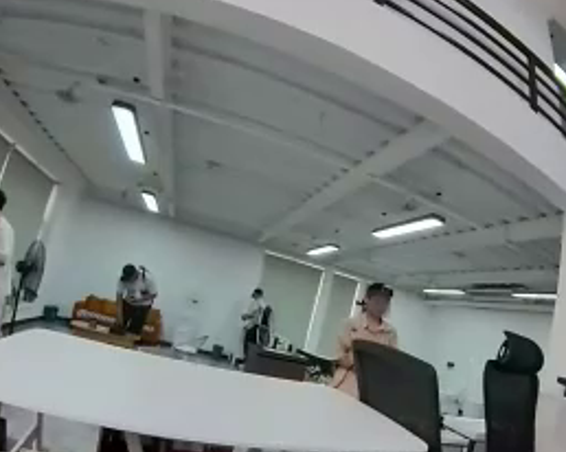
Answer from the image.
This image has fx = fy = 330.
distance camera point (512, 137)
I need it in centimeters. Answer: 202.7 cm
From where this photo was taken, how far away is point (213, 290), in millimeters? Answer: 5386 mm
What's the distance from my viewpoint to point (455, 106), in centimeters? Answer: 189.0 cm
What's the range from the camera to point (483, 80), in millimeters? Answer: 2027 mm
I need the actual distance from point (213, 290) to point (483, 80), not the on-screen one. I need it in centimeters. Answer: 466.4 cm
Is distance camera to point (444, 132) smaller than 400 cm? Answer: yes
